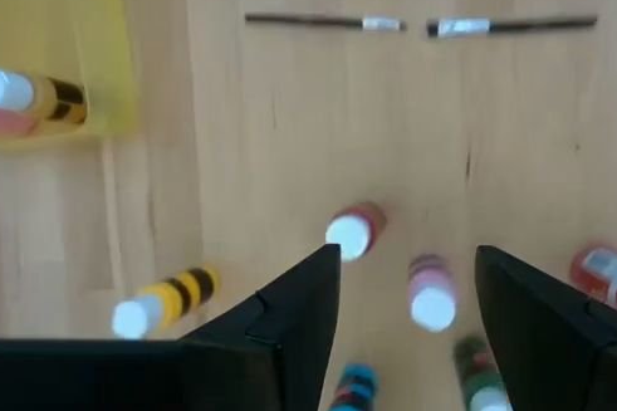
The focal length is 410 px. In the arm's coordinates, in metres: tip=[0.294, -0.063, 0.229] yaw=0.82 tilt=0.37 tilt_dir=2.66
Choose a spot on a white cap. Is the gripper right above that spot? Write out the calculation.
White cap: at (1, 88)
Where the gripper would land: (411, 215)
Gap right in the image ~ -0.276 m
Gap up in the image ~ 0.090 m
Image right, in the arm's axes = (cos(yaw), sin(yaw)) = (cos(0.82), sin(0.82)) = (0.682, 0.731)
Image up, in the arm's axes = (-sin(yaw), cos(yaw)) = (-0.731, 0.682)
Move = gap right * image right + gap up * image up = -0.276 * (0.682, 0.731) + 0.090 * (-0.731, 0.682) = (-0.254, -0.140) m
New position = tip + move = (0.294, -0.063) + (-0.254, -0.140) = (0.040, -0.203) m
Distance to move = sqrt((-0.254)**2 + (-0.140)**2) = 0.290 m
Lined up (within 0.02 m)? 0.290 >= 0.02, so no
